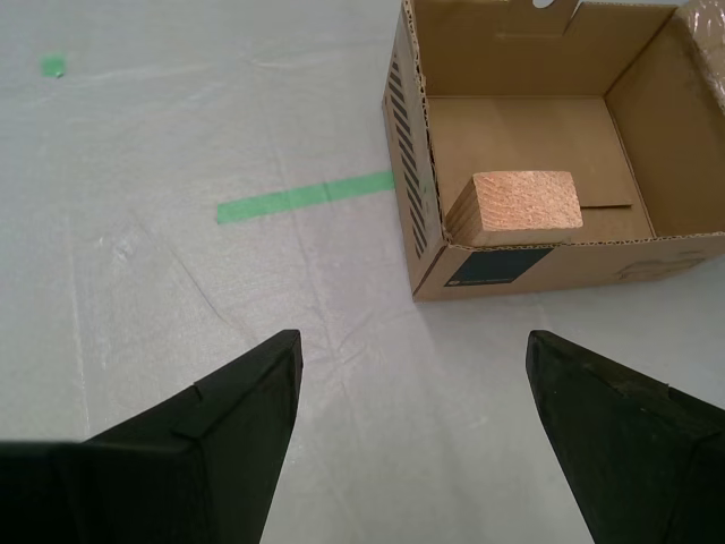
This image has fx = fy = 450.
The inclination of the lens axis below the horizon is 68 degrees.
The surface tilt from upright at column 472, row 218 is 2 degrees.
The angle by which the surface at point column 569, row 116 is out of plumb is 89 degrees.
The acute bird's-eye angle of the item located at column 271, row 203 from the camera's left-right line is 17 degrees.
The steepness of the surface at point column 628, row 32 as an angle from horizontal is 87 degrees.
